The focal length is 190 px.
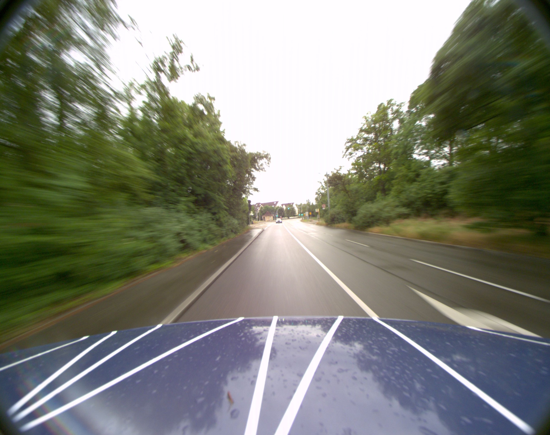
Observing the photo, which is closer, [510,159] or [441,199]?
[510,159]

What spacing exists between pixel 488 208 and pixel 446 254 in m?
2.45

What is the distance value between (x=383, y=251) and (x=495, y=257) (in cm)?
335

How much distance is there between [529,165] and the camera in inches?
232

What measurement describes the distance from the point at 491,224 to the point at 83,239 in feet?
40.1

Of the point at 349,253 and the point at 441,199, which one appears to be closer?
the point at 349,253

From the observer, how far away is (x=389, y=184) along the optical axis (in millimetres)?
38045

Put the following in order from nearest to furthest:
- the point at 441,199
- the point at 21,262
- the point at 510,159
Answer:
the point at 21,262 < the point at 510,159 < the point at 441,199

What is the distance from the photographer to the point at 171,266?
6.72m

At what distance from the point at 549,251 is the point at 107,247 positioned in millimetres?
12130

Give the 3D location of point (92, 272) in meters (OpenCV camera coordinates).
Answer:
(-4.06, 1.17, 4.27)

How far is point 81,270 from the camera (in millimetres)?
3719

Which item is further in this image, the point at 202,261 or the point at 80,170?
the point at 202,261

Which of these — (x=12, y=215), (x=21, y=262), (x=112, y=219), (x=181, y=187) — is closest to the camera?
(x=21, y=262)

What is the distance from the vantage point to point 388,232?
13487mm

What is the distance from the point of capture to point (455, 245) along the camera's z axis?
844cm

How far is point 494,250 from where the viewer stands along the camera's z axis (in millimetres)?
6982

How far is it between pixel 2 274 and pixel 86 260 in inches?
39.5

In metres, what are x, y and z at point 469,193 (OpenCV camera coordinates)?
(7.17, -0.97, 7.16)

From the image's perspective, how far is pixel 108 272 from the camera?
14.0 ft

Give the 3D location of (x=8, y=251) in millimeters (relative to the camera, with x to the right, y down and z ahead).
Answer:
(-3943, 472, 2846)

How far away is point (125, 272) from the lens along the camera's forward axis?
516cm

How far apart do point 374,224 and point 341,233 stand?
3134mm
